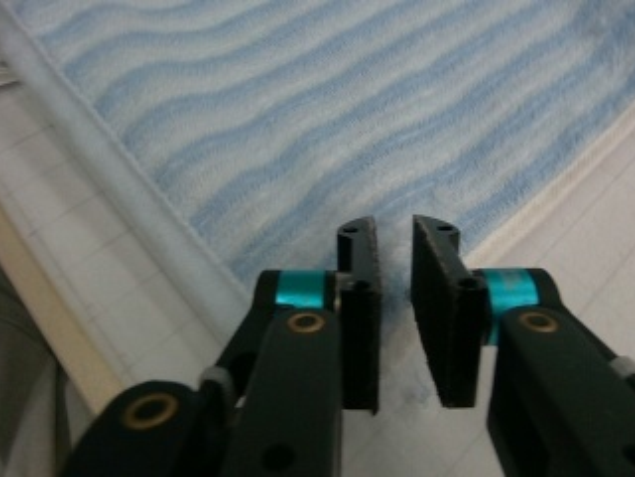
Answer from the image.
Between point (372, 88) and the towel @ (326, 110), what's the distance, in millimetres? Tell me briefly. Going straight from point (372, 88) to the towel @ (326, 110) covers 22 millimetres.
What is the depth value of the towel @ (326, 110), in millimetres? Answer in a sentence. The camera sees the towel @ (326, 110) at a depth of 166 millimetres.
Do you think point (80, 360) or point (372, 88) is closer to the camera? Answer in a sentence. Of point (80, 360) and point (372, 88), the lower depth value goes to point (80, 360).
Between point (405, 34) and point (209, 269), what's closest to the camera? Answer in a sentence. Of point (405, 34) and point (209, 269), the one in front from the camera's view is point (209, 269).
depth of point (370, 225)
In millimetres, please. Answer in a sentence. The estimated depth of point (370, 225) from the camera is 100 millimetres.
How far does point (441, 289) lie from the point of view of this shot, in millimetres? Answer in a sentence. From the look of it, point (441, 289) is 79 millimetres from the camera.
